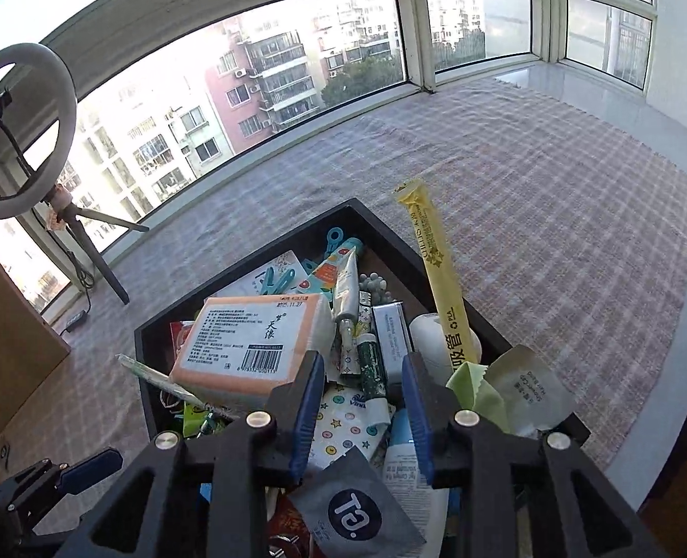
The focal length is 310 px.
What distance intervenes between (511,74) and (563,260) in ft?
2.56

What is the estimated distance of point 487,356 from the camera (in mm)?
223

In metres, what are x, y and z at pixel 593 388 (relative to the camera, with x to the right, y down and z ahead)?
(0.231, 0.104, 0.210)

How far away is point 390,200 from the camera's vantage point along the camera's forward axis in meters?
0.42

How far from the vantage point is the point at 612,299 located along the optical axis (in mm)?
253

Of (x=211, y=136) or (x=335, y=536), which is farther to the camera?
(x=211, y=136)

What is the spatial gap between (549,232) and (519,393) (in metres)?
0.24

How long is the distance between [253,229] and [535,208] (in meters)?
0.40

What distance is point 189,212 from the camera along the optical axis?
1.733 ft

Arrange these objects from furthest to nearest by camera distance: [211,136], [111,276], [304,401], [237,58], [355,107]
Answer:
[355,107]
[211,136]
[237,58]
[111,276]
[304,401]

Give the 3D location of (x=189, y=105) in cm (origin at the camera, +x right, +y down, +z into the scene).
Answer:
(-28.5, -31.4, 45.8)

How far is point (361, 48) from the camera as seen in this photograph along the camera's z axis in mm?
556

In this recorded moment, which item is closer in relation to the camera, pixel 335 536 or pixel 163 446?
pixel 163 446

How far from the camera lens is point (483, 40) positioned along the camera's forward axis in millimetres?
689

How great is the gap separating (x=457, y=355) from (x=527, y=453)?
0.14 m

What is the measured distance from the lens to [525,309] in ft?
0.91

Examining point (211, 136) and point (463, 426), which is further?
point (211, 136)

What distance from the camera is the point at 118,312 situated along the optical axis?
415mm

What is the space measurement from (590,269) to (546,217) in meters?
0.10

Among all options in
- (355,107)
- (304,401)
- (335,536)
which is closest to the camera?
(304,401)

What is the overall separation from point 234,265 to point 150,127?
35.8 centimetres

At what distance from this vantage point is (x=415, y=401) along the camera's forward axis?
0.09 m

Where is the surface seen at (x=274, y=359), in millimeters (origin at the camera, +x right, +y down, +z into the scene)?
(-44, 50, 189)
